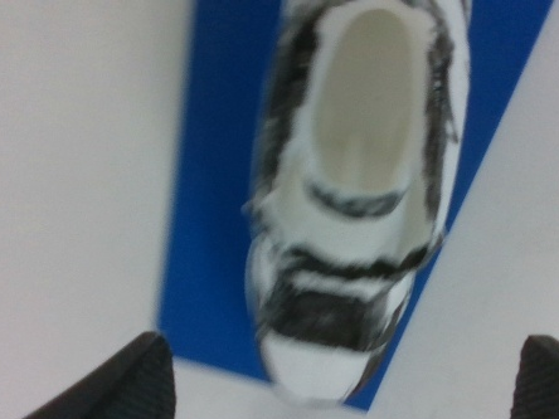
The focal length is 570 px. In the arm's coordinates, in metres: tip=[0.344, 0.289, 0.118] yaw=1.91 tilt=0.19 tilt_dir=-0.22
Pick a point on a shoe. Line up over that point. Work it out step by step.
Shoe: at (331, 291)
Spot straight below the gripper: (347, 263)
Offset right in the picture ≈ -0.005 m
Offset up in the picture ≈ -0.010 m
Picture right, in the arm's axes = (cos(yaw), sin(yaw)) = (cos(1.91), sin(1.91)) = (-0.333, 0.943)
Picture up, in the arm's axes = (-sin(yaw), cos(yaw)) = (-0.943, -0.333)
Move = offset right × picture right + offset up × picture up = -0.005 × (-0.333, 0.943) + (-0.010) × (-0.943, -0.333) = (0.011, -0.001) m
Target = tip + move = (0.344, 0.289) + (0.011, -0.001) = (0.355, 0.288) m
Distance to move = √(0.011² + (-0.001)²) = 0.011 m
Already lined up (within 0.02 m)? 0.011 < 0.02, so yes
